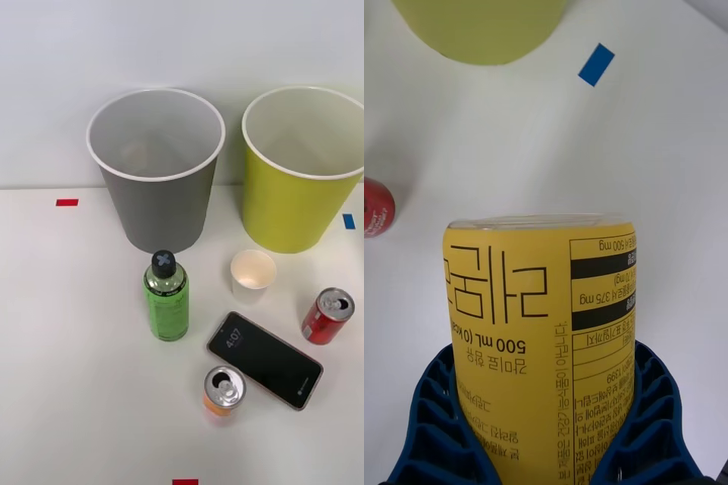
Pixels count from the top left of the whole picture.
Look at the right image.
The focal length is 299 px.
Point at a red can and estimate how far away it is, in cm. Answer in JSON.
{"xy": [375, 206], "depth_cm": 22.5}
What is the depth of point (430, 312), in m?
0.27
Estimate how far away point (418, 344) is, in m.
0.27
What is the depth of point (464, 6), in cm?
18.9
